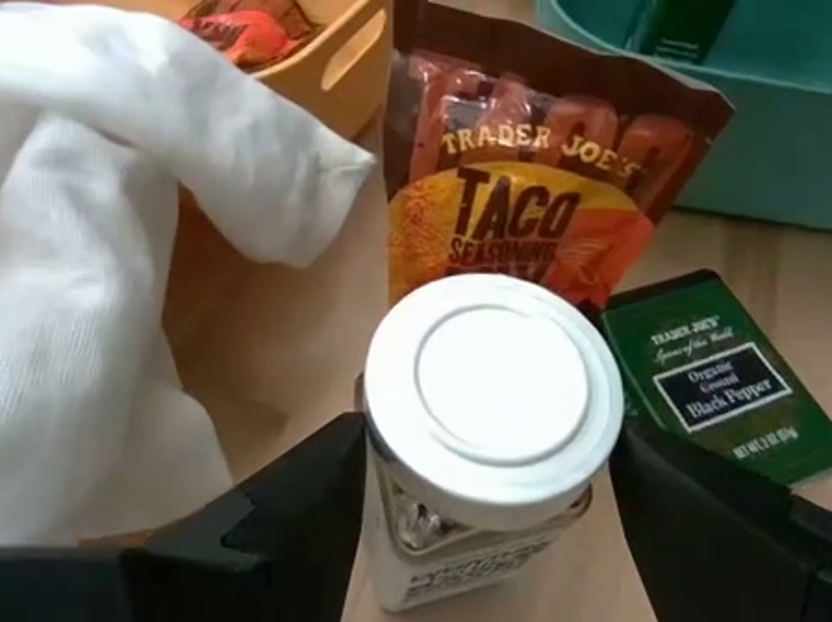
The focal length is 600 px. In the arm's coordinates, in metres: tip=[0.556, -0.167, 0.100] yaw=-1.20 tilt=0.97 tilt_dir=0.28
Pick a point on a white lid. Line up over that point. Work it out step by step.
White lid: pixel (491, 387)
Going straight down, the gripper lands at: (473, 442)
Offset right in the image ≈ 0.001 m
Offset up in the image ≈ 0.004 m
Image right, in the arm's axes = (cos(yaw), sin(yaw)) = (cos(-1.20), sin(-1.20)) = (0.362, -0.932)
Image up, in the arm's axes = (-sin(yaw), cos(yaw)) = (0.932, 0.362)
Move = offset right × image right + offset up × image up = 0.001 × (0.362, -0.932) + 0.004 × (0.932, 0.362) = (0.004, 0.001) m
Goal = tip + move = (0.556, -0.167) + (0.004, 0.001) = (0.560, -0.166) m
Distance to move = √(0.004² + 0.001²) = 0.004 m
Lined up already (within 0.02 m)? 0.004 < 0.02, so yes
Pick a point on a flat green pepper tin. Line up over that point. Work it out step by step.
Flat green pepper tin: pixel (725, 378)
Going straight down, the gripper lands at: (473, 442)
Offset right in the image ≈ 0.100 m
Offset up in the image ≈ 0.056 m
Image right, in the arm's axes = (cos(yaw), sin(yaw)) = (cos(-1.20), sin(-1.20)) = (0.362, -0.932)
Image up, in the arm's axes = (-sin(yaw), cos(yaw)) = (0.932, 0.362)
Move = offset right × image right + offset up × image up = 0.100 × (0.362, -0.932) + 0.056 × (0.932, 0.362) = (0.088, -0.073) m
Goal = tip + move = (0.556, -0.167) + (0.088, -0.073) = (0.644, -0.240) m
Distance to move = √(0.088² + (-0.073)²) = 0.114 m
Lined up already (within 0.02 m)? 0.114 ≥ 0.02, so no
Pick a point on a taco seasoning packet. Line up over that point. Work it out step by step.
Taco seasoning packet: pixel (564, 176)
Going straight down, the gripper lands at: (473, 442)
Offset right in the image ≈ 0.027 m
Offset up in the image ≈ 0.074 m
Image right, in the arm's axes = (cos(yaw), sin(yaw)) = (cos(-1.20), sin(-1.20)) = (0.362, -0.932)
Image up, in the arm's axes = (-sin(yaw), cos(yaw)) = (0.932, 0.362)
Move = offset right × image right + offset up × image up = 0.027 × (0.362, -0.932) + 0.074 × (0.932, 0.362) = (0.079, 0.002) m
Goal = tip + move = (0.556, -0.167) + (0.079, 0.002) = (0.635, -0.165) m
Distance to move = √(0.079² + 0.002²) = 0.079 m
Lined up already (within 0.02 m)? 0.079 ≥ 0.02, so no
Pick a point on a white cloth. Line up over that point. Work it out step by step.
White cloth: pixel (6, 260)
Going straight down, the gripper lands at: (473, 442)
Offset right in the image ≈ -0.081 m
Offset up in the image ≈ 0.020 m
Image right, in the arm's axes = (cos(yaw), sin(yaw)) = (cos(-1.20), sin(-1.20)) = (0.362, -0.932)
Image up, in the arm's axes = (-sin(yaw), cos(yaw)) = (0.932, 0.362)
Move = offset right × image right + offset up × image up = -0.081 × (0.362, -0.932) + 0.020 × (0.932, 0.362) = (-0.011, 0.083) m
Goal = tip + move = (0.556, -0.167) + (-0.011, 0.083) = (0.545, -0.084) m
Distance to move = √((-0.011)² + 0.083²) = 0.084 m
Lined up already (within 0.02 m)? 0.084 ≥ 0.02, so no
